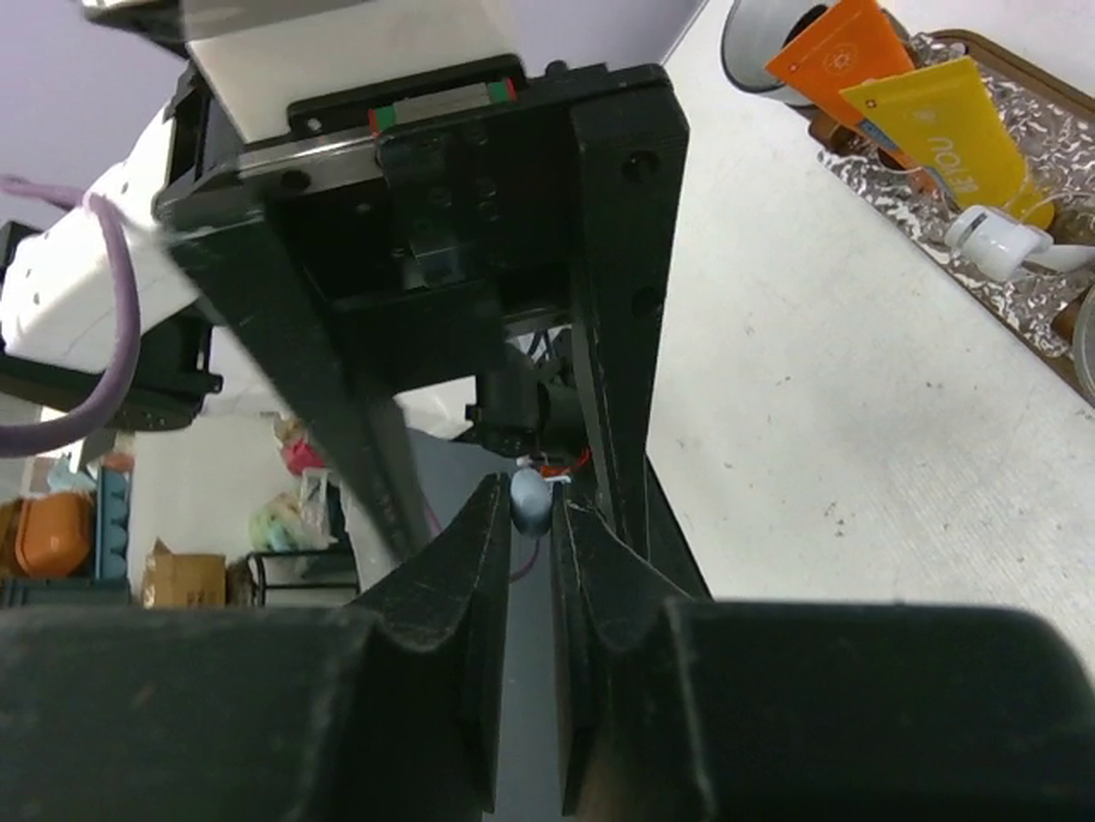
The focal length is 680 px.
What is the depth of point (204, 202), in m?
0.126
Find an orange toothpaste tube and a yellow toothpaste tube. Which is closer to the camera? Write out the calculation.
Orange toothpaste tube: at (849, 47), depth ≈ 28.5 cm
Yellow toothpaste tube: at (936, 110), depth ≈ 25.3 cm
Comparison: 25.3 < 28.5
Closer: yellow toothpaste tube
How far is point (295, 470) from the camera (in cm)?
245.5
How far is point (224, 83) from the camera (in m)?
0.127
